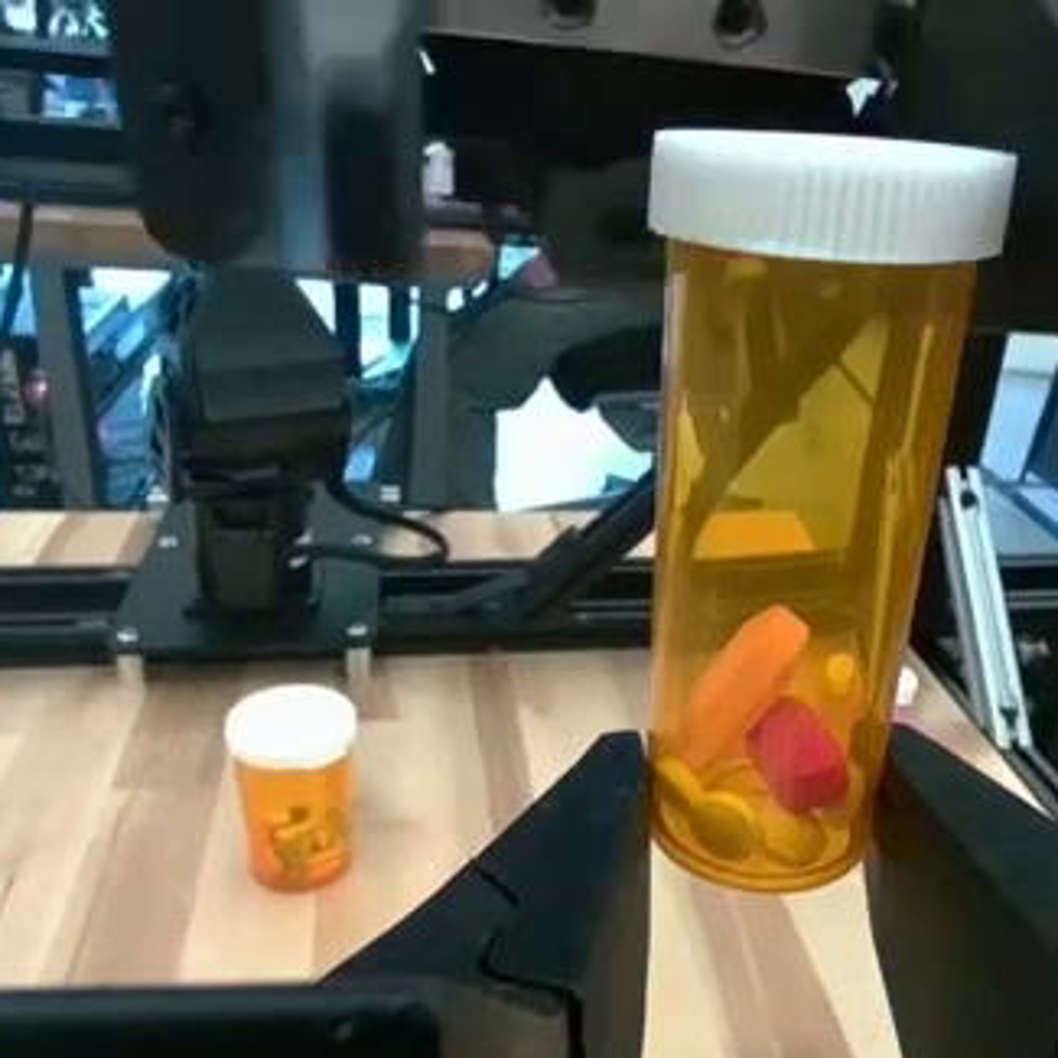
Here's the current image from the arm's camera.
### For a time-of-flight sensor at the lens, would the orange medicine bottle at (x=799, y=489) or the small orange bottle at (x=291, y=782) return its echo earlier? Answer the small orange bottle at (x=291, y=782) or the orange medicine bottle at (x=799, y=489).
The orange medicine bottle

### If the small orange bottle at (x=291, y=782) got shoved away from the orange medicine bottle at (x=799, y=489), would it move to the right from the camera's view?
No

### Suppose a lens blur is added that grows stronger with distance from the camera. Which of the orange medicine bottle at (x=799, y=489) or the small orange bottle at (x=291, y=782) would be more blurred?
The small orange bottle

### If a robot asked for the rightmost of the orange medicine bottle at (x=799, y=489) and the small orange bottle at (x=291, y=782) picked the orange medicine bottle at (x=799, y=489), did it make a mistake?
No

